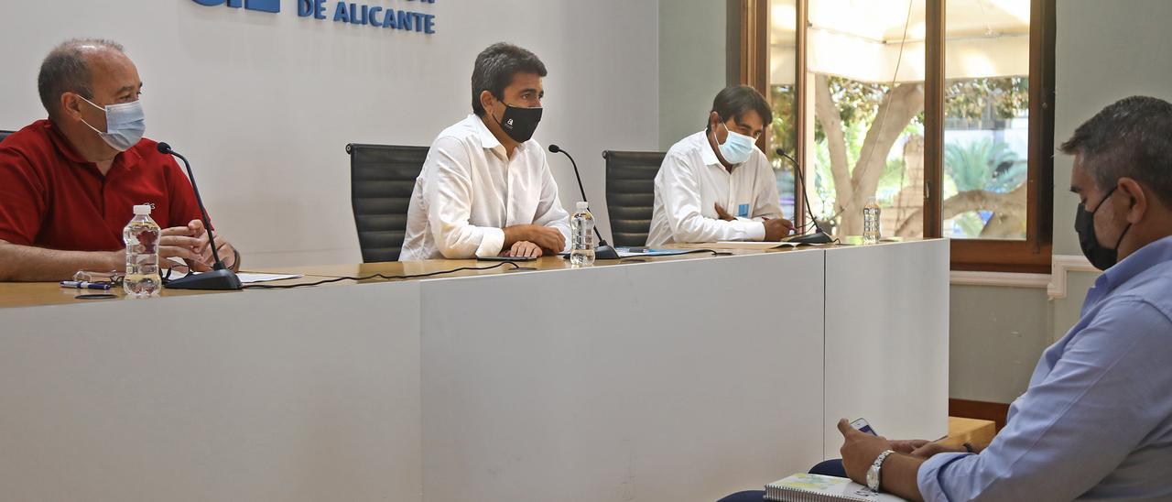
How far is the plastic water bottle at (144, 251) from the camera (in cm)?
147.7
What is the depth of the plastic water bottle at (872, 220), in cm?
320.3
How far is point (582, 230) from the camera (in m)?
2.16
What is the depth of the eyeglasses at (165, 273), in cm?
162.2
